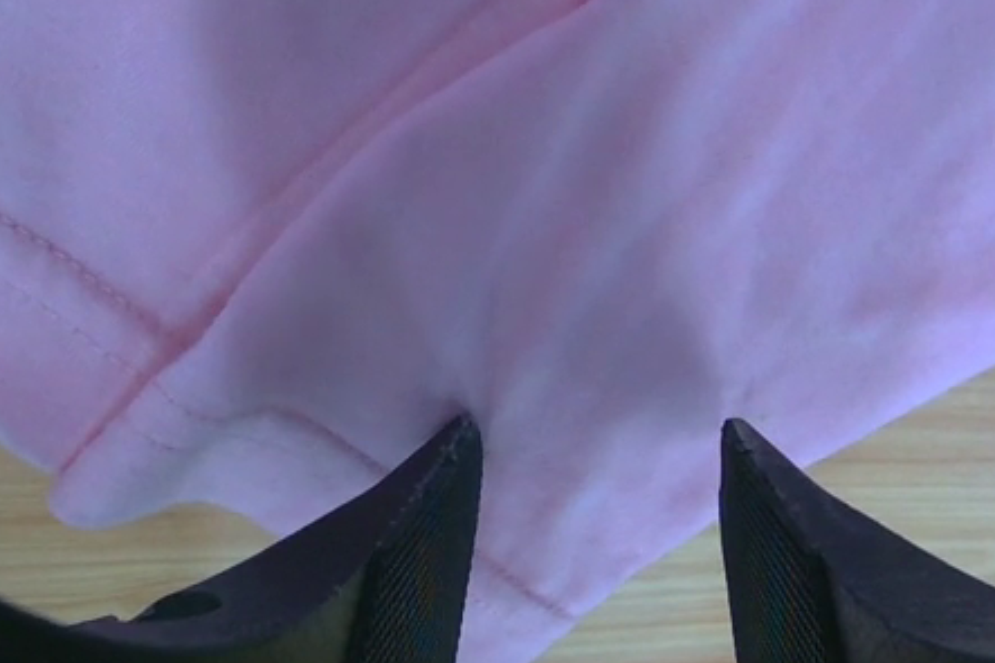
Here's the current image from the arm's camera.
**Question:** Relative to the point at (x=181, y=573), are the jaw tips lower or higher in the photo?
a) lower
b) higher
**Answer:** b

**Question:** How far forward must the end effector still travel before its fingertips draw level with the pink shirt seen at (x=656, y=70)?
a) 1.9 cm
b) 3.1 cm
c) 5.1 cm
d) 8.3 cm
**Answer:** a

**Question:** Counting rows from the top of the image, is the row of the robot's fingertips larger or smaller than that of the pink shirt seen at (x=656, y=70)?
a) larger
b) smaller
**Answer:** a

